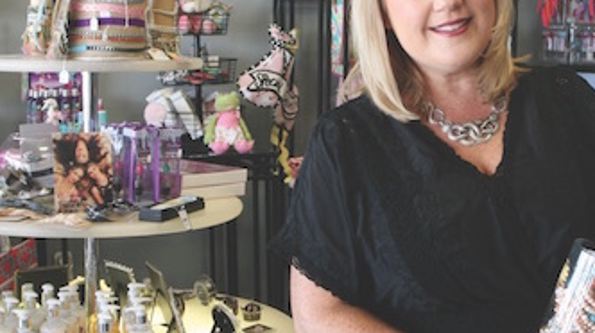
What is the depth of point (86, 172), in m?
2.201
